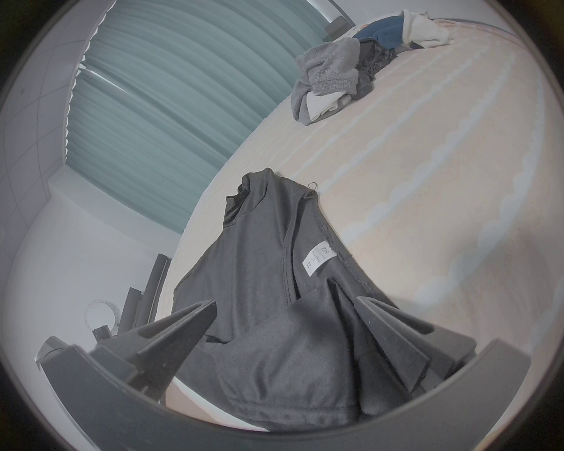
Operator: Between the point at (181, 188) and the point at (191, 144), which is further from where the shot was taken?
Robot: the point at (181, 188)
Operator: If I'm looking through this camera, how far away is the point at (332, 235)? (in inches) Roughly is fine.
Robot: approximately 6 in
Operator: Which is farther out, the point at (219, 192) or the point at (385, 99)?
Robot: the point at (219, 192)
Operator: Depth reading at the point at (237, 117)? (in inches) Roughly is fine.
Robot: approximately 49 in
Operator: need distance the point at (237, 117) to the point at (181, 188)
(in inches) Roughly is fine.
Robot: approximately 45 in
